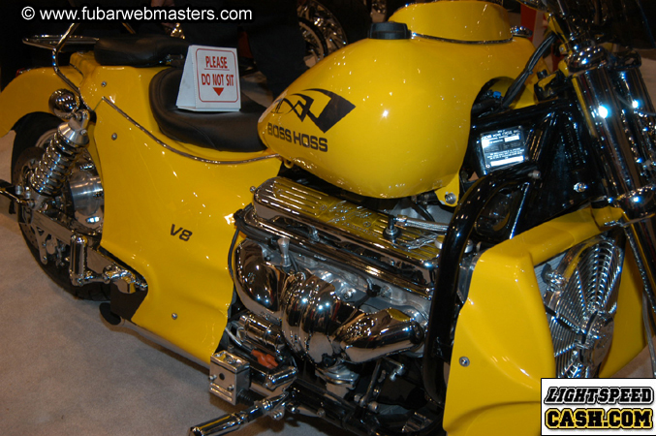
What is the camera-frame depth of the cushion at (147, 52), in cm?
228.4
